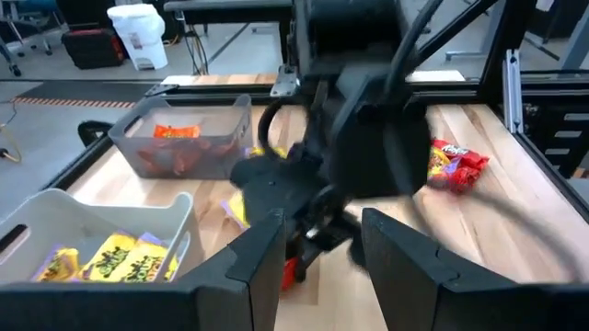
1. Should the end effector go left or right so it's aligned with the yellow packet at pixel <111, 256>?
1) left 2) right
1
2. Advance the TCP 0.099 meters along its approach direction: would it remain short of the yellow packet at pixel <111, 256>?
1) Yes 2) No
1
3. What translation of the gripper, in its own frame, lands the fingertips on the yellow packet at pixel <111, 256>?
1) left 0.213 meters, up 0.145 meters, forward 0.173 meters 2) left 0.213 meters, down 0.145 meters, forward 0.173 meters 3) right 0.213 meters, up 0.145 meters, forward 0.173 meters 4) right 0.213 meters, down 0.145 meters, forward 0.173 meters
2
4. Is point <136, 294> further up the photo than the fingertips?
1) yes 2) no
2
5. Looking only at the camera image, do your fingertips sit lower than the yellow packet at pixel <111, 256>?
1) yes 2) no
2
